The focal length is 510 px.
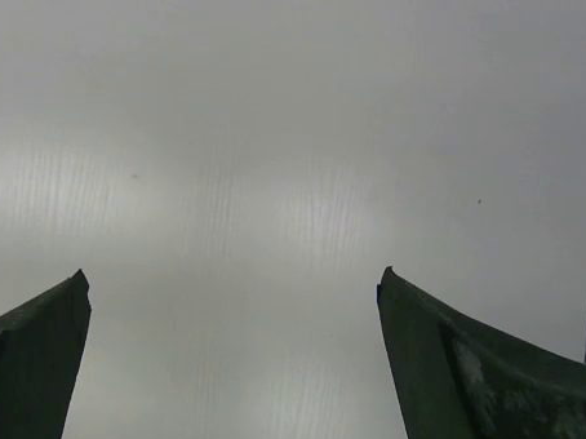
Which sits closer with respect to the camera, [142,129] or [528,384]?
[528,384]

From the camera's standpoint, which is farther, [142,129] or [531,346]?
[142,129]

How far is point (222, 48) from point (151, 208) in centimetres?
15.3

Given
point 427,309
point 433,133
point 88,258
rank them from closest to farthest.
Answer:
1. point 427,309
2. point 88,258
3. point 433,133

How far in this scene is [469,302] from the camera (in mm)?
444

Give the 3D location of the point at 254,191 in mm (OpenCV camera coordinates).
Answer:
(-33, -24, 435)

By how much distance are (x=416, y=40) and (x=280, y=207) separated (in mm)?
189

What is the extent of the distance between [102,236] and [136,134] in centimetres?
9.3

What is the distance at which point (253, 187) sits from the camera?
43.5cm

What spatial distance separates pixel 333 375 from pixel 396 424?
68 mm

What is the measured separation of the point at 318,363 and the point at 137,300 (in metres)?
0.163

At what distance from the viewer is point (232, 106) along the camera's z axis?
1.436 ft

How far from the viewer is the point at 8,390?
0.095 metres

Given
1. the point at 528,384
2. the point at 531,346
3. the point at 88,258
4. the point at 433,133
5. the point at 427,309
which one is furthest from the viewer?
the point at 433,133

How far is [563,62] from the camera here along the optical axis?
1.513 ft

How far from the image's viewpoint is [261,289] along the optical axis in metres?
0.431

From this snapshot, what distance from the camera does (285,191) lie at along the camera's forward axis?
17.21 inches

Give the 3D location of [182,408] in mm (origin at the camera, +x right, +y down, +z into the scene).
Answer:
(-94, 160, 421)

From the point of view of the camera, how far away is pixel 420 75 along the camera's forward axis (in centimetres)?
45.1

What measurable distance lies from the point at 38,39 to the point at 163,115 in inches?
5.16

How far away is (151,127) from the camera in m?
0.431

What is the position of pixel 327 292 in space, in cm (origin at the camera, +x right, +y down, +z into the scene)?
(2.8, 6.2, 43.5)

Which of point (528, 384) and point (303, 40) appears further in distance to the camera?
point (303, 40)
